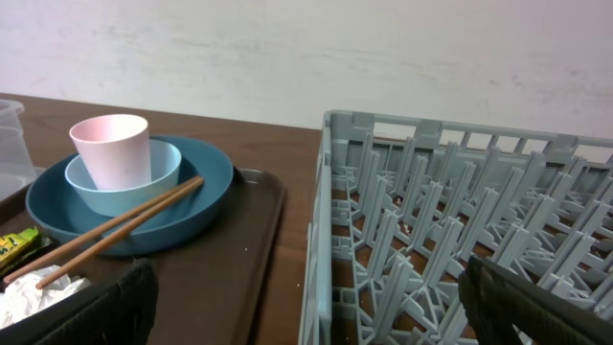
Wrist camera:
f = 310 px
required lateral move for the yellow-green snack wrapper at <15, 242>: left
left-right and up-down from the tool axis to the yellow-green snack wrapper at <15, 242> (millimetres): left by 268, down by 108
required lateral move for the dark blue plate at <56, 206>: left
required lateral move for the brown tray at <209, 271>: left
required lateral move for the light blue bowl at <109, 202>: left
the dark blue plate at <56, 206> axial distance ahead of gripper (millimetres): 198
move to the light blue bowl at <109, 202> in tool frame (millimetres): left by 199, down by 88, forward by 199
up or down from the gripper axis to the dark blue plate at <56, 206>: down
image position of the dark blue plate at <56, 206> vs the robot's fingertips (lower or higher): higher
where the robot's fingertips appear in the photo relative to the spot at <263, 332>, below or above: above
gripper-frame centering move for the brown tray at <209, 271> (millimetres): left by 92, down by 141
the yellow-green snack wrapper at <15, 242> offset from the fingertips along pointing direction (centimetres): 15.8
